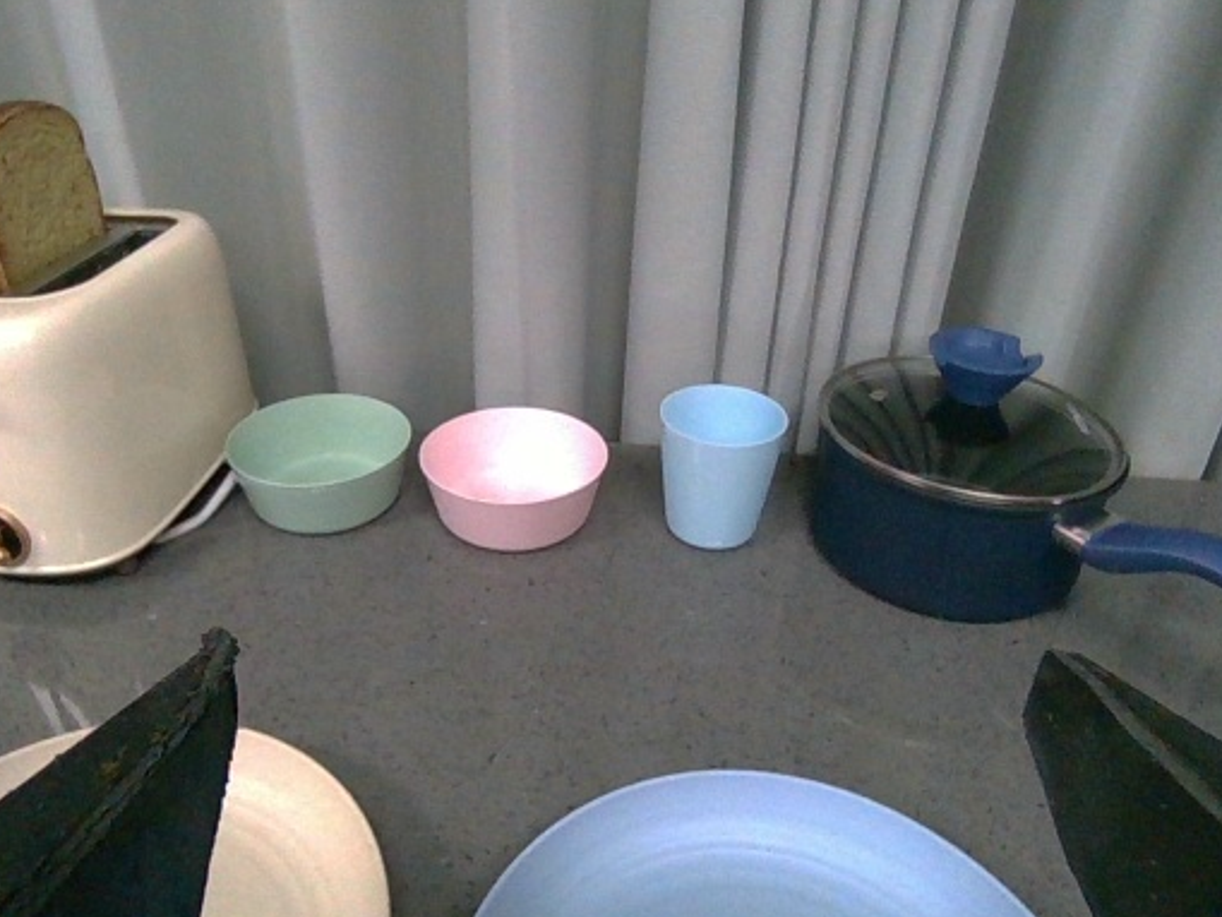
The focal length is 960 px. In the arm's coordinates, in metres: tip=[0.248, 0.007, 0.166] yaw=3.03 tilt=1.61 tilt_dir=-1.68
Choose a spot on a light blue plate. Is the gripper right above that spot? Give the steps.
Light blue plate: at (774, 910)
Spot straight below the gripper: below the image
Error right in the image: about 0.074 m
Error up in the image: about 0.168 m
Image right, in the arm's axes = (cos(yaw), sin(yaw)) = (cos(3.03), sin(3.03)) = (-0.994, 0.111)
Image up, in the arm's axes = (-sin(yaw), cos(yaw)) = (-0.111, -0.994)
Move = error right * image right + error up * image up = 0.074 * (-0.994, 0.111) + 0.168 * (-0.111, -0.994) = (-0.092, -0.159) m
Target = tip + move = (0.248, 0.007) + (-0.092, -0.159) = (0.156, -0.152) m
Length of the move = sqrt((-0.092)^2 + (-0.159)^2) = 0.184 m
Lined up (within 0.02 m)? 0.184 >= 0.02, so no
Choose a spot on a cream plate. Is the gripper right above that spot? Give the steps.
Cream plate: at (296, 884)
Spot straight below the gripper: below the image
Error right in the image: about -0.112 m
Error up in the image: about 0.170 m
Image right, in the arm's axes = (cos(yaw), sin(yaw)) = (cos(3.03), sin(3.03)) = (-0.994, 0.111)
Image up, in the arm's axes = (-sin(yaw), cos(yaw)) = (-0.111, -0.994)
Move = error right * image right + error up * image up = -0.112 * (-0.994, 0.111) + 0.170 * (-0.111, -0.994) = (0.092, -0.181) m
Target = tip + move = (0.248, 0.007) + (0.092, -0.181) = (0.340, -0.174) m
Length of the move = sqrt(0.092^2 + (-0.181)^2) = 0.203 m
Lined up (within 0.02 m)? 0.203 >= 0.02, so no
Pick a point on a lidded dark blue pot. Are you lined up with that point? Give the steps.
Lidded dark blue pot: at (968, 486)
Spot straight below the gripper: below the image
Error right in the image: about 0.202 m
Error up in the image: about 0.346 m
Image right, in the arm's axes = (cos(yaw), sin(yaw)) = (cos(3.03), sin(3.03)) = (-0.994, 0.111)
Image up, in the arm's axes = (-sin(yaw), cos(yaw)) = (-0.111, -0.994)
Move = error right * image right + error up * image up = 0.202 * (-0.994, 0.111) + 0.346 * (-0.111, -0.994) = (-0.239, -0.322) m
Target = tip + move = (0.248, 0.007) + (-0.239, -0.322) = (0.009, -0.315) m
Length of the move = sqrt((-0.239)^2 + (-0.322)^2) = 0.401 m
Lined up (within 0.02 m)? 0.401 >= 0.02, so no
